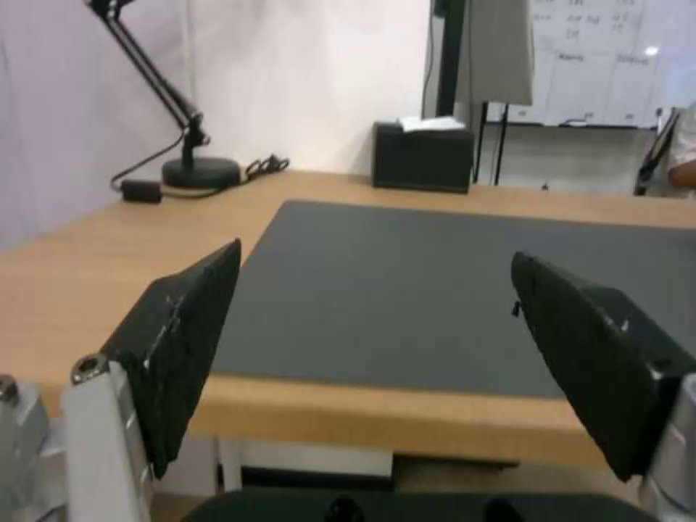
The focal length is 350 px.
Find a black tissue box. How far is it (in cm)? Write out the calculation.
Pixel: (421, 160)
Opposite edges: (373, 154), (473, 160)
Span in the image = √((473 − 373)² + (160 − 154)²) = 100 px
Real span ≈ 20.5 cm
Depth = focal length × real span / span in the image = 350 × 20.5 / 100 = 71.8 cm
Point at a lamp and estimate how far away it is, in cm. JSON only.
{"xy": [187, 172], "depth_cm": 65.9}
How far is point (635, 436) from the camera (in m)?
0.081
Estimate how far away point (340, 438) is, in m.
0.242
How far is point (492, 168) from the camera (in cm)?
293.7
